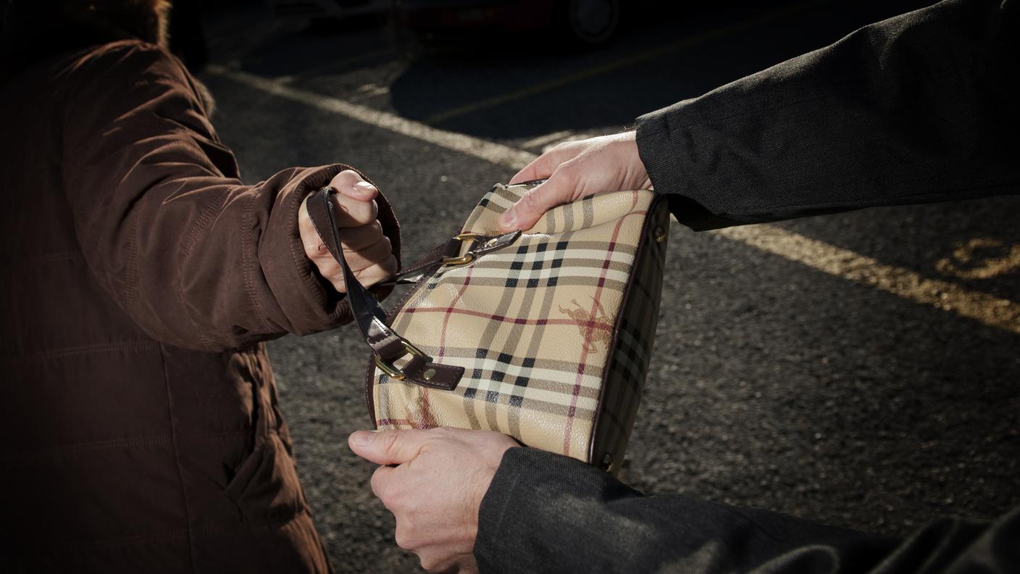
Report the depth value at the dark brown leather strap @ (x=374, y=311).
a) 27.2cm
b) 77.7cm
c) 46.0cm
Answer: b
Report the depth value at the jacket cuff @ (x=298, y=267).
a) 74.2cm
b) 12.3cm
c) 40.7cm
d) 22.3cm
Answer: a
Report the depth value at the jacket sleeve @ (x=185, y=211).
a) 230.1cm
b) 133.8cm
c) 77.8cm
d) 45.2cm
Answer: c
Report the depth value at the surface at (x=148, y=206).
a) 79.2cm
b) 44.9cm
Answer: a
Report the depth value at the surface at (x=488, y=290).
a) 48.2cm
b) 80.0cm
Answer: b
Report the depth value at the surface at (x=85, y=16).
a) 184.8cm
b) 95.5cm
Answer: b
